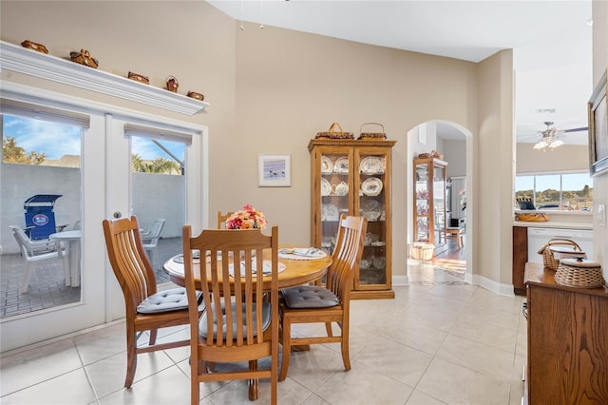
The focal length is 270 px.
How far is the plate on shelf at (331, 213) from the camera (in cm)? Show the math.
Opposite edges: (321, 212), (339, 212)
Physical span ≈ 22.6 cm
Apparent span = 339 − 321 = 18 px
Distance from the camera = focal length × physical span ÷ apparent span = 270 × 22.6 ÷ 18 = 339.0 cm
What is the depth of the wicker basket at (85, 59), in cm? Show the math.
Opposite edges: (69, 53), (98, 62)
Physical span ≈ 24.9 cm
Apparent span = √((98 − 69)² + (62 − 53)²) = 30 px
Distance from the camera = focal length × physical span ÷ apparent span = 270 × 24.9 ÷ 30 = 224.1 cm
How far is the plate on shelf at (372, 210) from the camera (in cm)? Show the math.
Opposite edges: (360, 210), (381, 210)
Physical span ≈ 27.3 cm
Apparent span = 381 − 360 = 21 px
Distance from the camera = focal length × physical span ÷ apparent span = 270 × 27.3 ÷ 21 = 351.0 cm
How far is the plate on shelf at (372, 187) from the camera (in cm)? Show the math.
Opposite edges: (360, 186), (383, 186)
Physical span ≈ 27.2 cm
Apparent span = 383 − 360 = 23 px
Distance from the camera = focal length × physical span ÷ apparent span = 270 × 27.2 ÷ 23 = 319.3 cm
